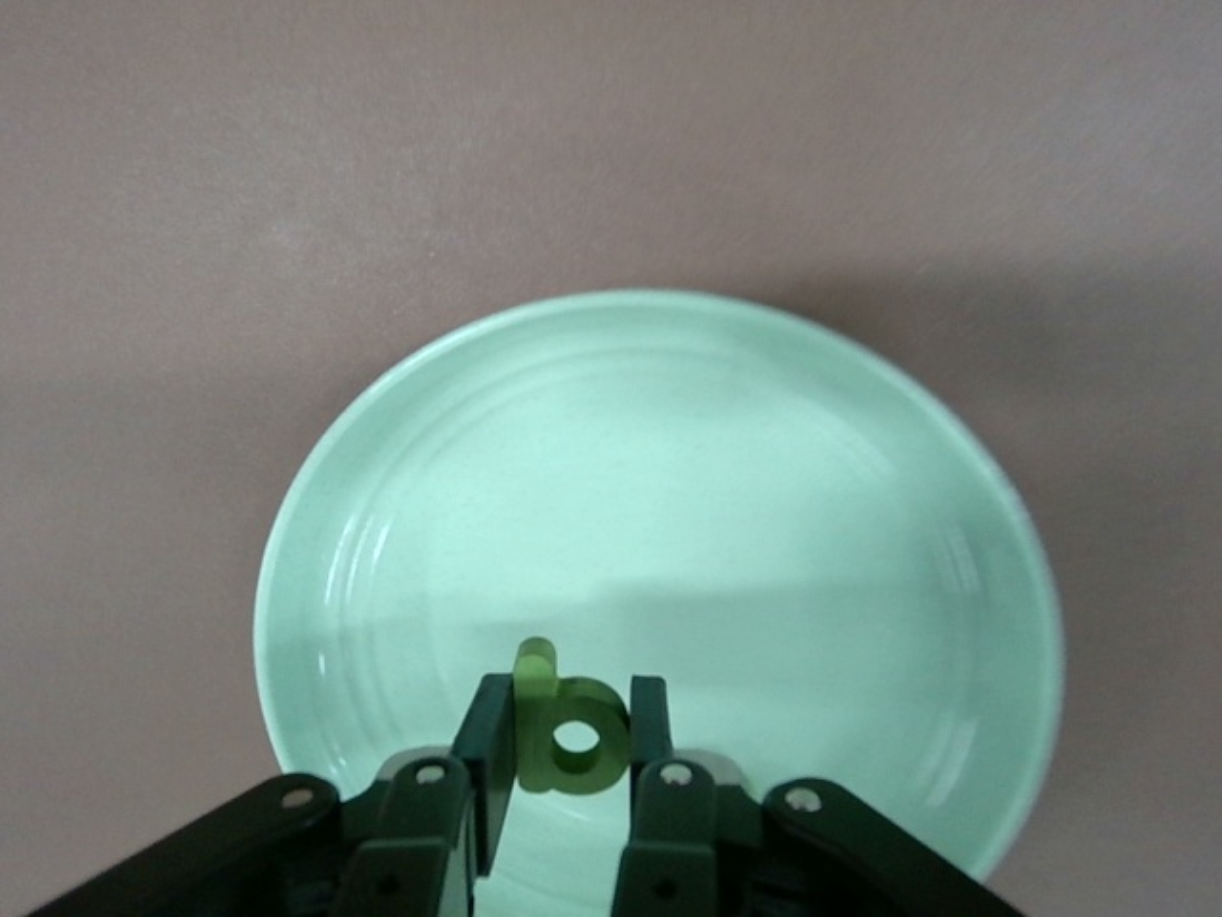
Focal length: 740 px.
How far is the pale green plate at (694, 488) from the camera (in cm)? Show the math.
Real size ~ 18.4 cm
Edge pixels: (281, 512), (1056, 613)
Apparent size = sqrt((1056 - 281)**2 + (613 - 512)**2) = 782 px
Distance from the camera = focal length * real size / apparent size = 740 * 18.4 / 782 = 17.4 cm
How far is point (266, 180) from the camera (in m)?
0.187
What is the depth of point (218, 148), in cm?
18.6
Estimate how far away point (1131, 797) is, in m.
0.210
